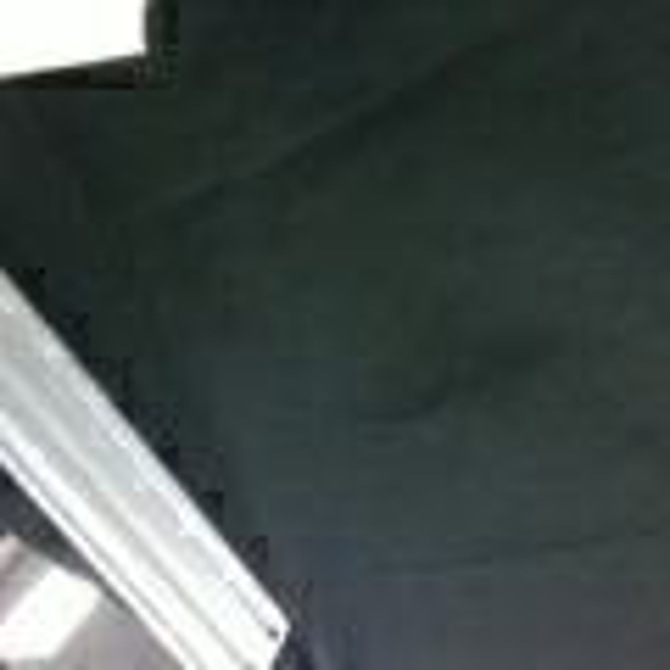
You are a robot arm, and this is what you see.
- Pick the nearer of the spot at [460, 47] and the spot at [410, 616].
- The spot at [460, 47].
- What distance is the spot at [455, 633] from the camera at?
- 72.7cm.
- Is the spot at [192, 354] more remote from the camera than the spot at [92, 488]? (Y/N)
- Y.
